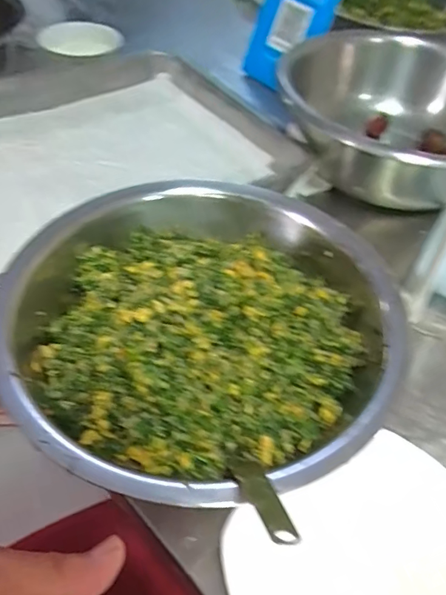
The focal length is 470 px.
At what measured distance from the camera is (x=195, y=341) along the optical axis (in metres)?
0.30

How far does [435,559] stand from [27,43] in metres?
0.78

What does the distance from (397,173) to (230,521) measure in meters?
0.42

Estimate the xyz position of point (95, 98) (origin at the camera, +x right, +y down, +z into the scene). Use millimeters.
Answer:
(-168, -259, 661)

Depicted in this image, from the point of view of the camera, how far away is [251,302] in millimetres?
326

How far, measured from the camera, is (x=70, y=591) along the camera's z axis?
0.20 m

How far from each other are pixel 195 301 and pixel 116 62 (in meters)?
0.54

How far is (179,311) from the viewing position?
30.7cm

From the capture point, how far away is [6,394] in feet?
0.91

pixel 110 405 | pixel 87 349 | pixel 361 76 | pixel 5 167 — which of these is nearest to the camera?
pixel 110 405

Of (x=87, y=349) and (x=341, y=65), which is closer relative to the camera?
(x=87, y=349)

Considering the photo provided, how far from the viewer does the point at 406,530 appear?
0.29 metres

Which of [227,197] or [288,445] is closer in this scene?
[288,445]

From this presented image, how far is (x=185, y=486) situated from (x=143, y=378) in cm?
7.2

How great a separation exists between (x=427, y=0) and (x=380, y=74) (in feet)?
0.96

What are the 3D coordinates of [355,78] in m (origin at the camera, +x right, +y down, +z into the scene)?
(0.169, -0.275, 0.631)

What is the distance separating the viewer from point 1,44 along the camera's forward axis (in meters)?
0.59

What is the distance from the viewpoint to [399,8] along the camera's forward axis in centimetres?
77.8

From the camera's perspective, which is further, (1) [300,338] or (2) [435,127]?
(2) [435,127]

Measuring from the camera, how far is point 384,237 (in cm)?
59.3

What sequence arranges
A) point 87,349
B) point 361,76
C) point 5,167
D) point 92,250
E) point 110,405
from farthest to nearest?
1. point 361,76
2. point 5,167
3. point 92,250
4. point 87,349
5. point 110,405

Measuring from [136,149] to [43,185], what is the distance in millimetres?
119

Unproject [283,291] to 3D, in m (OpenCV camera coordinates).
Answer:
(0.044, -0.003, 0.344)
